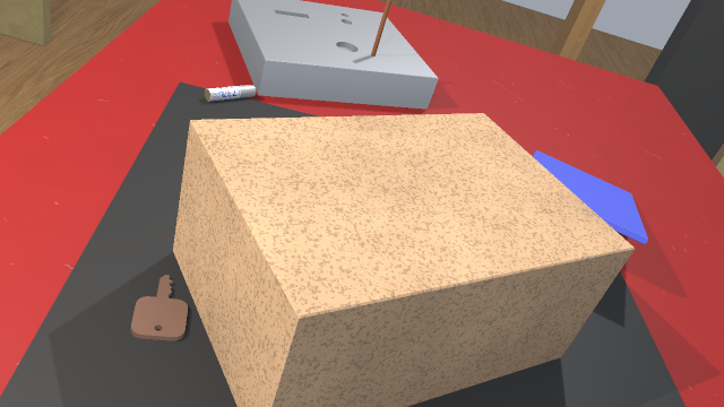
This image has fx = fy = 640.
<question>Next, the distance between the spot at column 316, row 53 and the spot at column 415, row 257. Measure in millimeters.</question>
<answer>350 millimeters</answer>
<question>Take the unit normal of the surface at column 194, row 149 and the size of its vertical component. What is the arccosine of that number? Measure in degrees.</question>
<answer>90°</answer>
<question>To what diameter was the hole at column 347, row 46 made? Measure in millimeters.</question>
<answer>22 millimeters</answer>
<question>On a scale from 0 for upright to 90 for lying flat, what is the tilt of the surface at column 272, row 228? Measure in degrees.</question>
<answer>90°</answer>
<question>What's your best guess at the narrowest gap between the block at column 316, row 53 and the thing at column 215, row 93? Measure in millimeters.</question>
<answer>8 millimeters</answer>
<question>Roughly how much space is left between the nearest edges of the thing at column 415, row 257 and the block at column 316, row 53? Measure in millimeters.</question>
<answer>174 millimeters</answer>
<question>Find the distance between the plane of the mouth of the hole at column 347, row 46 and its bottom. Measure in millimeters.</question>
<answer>5 millimeters</answer>
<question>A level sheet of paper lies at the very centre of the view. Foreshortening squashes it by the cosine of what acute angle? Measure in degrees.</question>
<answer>56°</answer>
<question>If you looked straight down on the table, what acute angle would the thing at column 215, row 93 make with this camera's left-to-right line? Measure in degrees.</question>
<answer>39°</answer>
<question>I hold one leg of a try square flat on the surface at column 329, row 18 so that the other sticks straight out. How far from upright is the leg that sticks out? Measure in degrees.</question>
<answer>0°</answer>
